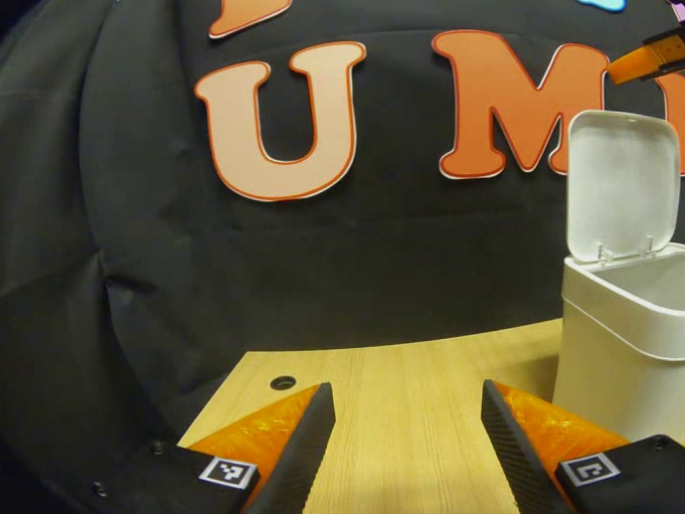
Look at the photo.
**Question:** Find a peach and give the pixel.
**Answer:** No peach visible

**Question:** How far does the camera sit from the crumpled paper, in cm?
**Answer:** Crumpled paper not visible

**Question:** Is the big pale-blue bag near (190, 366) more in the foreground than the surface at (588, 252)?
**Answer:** Not in view

**Question:** Where in the image do you see the white desktop bin, and how far from the camera (in cm)?
**Answer:** (659, 339), 11.1 cm

